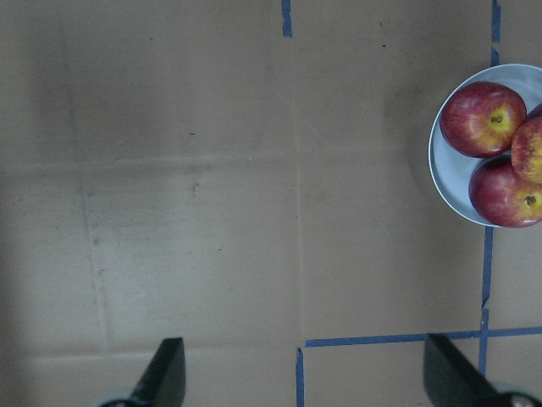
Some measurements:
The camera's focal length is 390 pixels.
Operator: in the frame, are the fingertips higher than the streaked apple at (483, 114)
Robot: No.
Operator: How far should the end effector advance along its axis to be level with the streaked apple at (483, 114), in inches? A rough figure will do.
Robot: 10 in forward.
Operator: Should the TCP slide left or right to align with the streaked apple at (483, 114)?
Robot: For the streaked apple at (483, 114), it's right.
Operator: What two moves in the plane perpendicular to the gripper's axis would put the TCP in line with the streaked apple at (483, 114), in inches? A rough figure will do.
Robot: You'd move 8 in right and 5 in up.
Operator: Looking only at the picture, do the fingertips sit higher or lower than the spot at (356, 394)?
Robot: In the picture, the fingertips appear higher than the spot at (356, 394).
